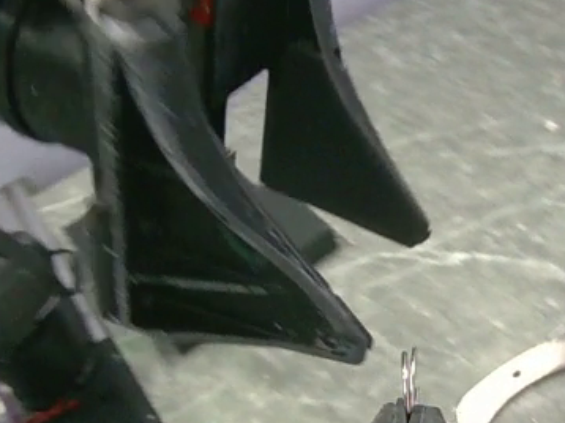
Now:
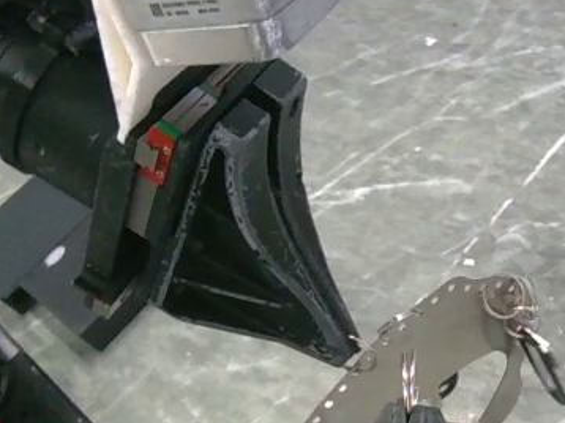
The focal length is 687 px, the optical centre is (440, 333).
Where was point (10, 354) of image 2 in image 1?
[97, 337]
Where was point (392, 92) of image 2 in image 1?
[505, 166]
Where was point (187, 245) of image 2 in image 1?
moved
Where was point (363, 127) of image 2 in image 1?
[473, 193]
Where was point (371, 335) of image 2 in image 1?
[446, 399]
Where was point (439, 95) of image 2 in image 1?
[551, 179]
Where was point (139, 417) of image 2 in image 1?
out of view
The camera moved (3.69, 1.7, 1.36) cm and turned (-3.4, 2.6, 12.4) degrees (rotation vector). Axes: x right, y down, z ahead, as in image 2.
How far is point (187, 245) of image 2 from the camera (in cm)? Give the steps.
Same point in image 1: it moved, so can't triangulate
Estimated depth ≈ 24.7 cm
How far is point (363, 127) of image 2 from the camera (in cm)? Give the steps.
Same point in image 1: (473, 193)
Lens distortion: small
Without the rotation = (473, 193) rotated by (3.4, -2.6, -12.4) degrees = (407, 150)
Shift in x = 407 − 363 = 44 px
Pixels from centre = 407 − 440 = -33 px
Depth = (focal length × move right − pixels from centre × move ahead) ÷ shift = (687 × 3.69 − (-33) × 1.36) ÷ 44 = (2535.03 − (-44.88)) ÷ 44 = 2579.91 ÷ 44 = 58.6 cm
